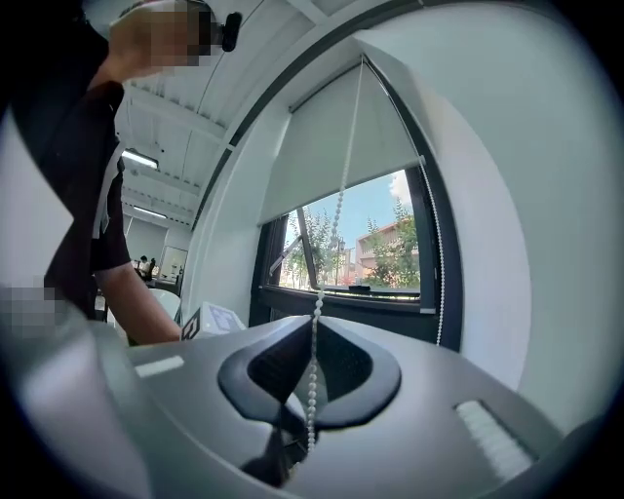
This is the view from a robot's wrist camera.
Operator: Is pixel (255,317) or is pixel (429,167) the farther one from the camera?
Robot: pixel (255,317)
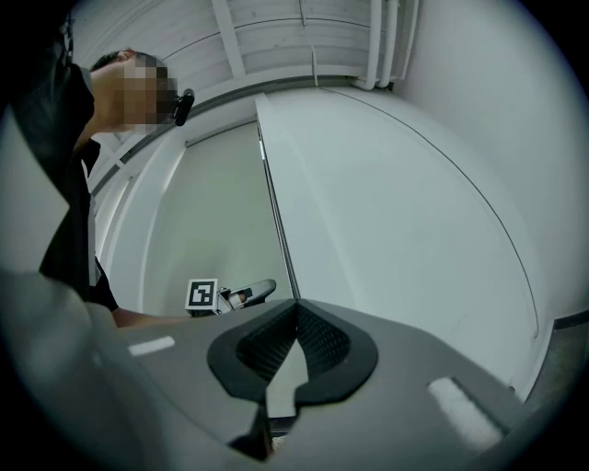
Operator: Is pixel (202,272) or is pixel (335,294) the farther one from the camera?
Robot: pixel (202,272)
